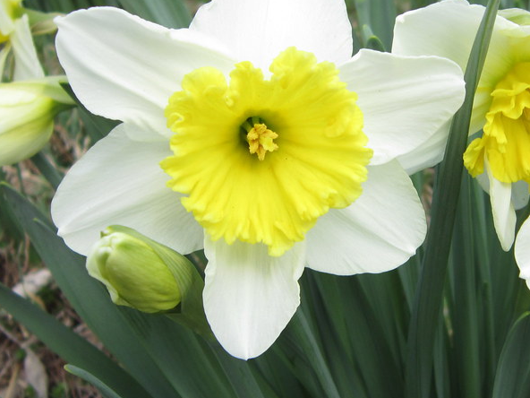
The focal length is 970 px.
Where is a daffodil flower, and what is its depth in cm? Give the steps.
Pixel: (253, 139)
Endpoints: (70, 84), (407, 179)
Size in pixels = sqrt((407 - 70)^2 + (179 - 84)^2) = 350 px
Physical size ≈ 8.1 cm
Distance from the camera = focal length * physical size / size in pixels = 970 * 8.1 / 350 = 22.4 cm
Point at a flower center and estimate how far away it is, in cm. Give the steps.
Pixel: (267, 149)
Endpoints: (166, 171), (362, 125)
Size in pixels = sqrt((362 - 166)^2 + (171 - 125)^2) = 201 px
Physical size ≈ 4.6 cm
Distance from the camera = focal length * physical size / size in pixels = 970 * 4.6 / 201 = 22.2 cm
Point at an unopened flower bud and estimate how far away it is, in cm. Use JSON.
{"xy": [4, 122], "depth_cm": 24.9}
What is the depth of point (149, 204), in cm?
22.9
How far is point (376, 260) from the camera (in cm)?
22.5
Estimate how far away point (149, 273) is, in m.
0.207
